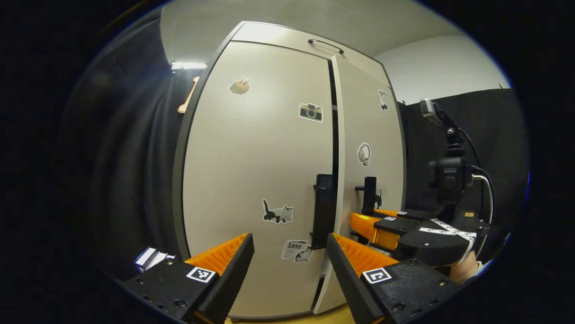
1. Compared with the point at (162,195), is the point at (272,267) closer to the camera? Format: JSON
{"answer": true}
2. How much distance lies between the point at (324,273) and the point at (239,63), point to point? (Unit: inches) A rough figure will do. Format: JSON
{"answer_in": 21}
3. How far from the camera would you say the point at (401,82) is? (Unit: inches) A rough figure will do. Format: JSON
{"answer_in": 44}
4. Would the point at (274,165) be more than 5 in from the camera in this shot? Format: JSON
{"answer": true}
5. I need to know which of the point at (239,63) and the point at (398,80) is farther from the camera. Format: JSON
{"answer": "point at (398,80)"}
